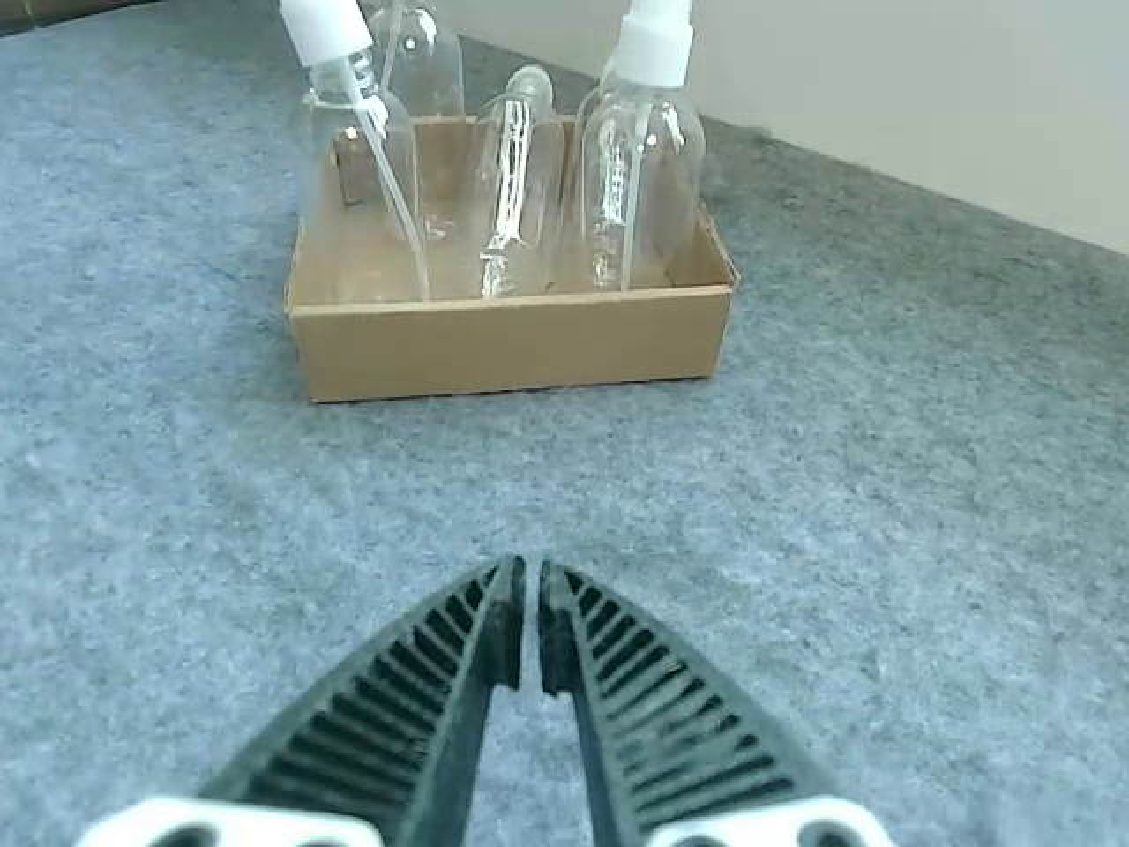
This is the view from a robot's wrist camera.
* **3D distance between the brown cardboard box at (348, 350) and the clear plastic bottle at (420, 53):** 0.130 m.
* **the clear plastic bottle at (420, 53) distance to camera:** 0.315 m.
